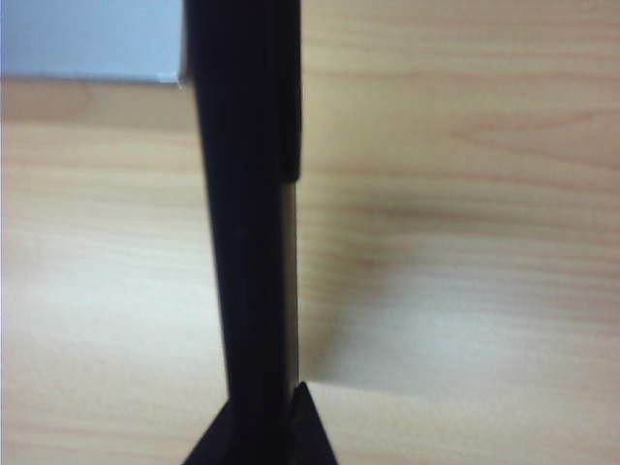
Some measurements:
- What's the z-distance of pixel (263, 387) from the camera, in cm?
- ~7.2 cm
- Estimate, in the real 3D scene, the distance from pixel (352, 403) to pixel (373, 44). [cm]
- ~14.8 cm
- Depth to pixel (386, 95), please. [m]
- ~0.174 m
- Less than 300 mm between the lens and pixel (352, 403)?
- yes
